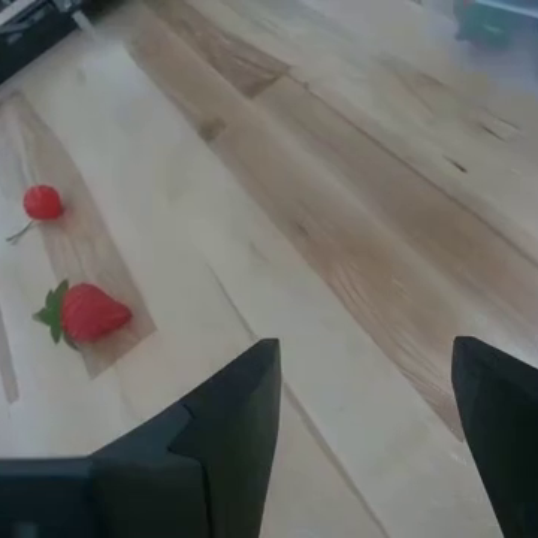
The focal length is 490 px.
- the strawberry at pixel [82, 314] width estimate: 4cm
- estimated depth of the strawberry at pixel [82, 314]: 26cm
